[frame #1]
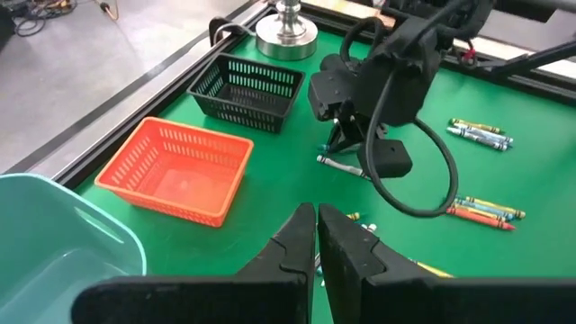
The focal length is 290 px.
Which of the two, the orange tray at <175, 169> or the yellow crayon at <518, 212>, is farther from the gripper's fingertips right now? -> the yellow crayon
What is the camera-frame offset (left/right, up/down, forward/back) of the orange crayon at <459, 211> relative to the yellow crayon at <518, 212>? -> left: 8.4 cm; up: 0.2 cm; back: 0.4 cm
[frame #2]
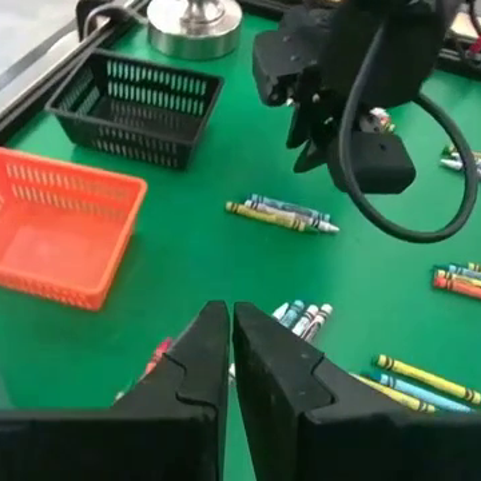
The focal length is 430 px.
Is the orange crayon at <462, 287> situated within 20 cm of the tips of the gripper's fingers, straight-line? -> nope
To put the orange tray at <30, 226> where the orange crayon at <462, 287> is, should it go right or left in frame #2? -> right
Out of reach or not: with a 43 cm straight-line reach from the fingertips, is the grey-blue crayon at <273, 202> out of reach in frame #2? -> nope
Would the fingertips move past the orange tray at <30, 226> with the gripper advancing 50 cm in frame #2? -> yep
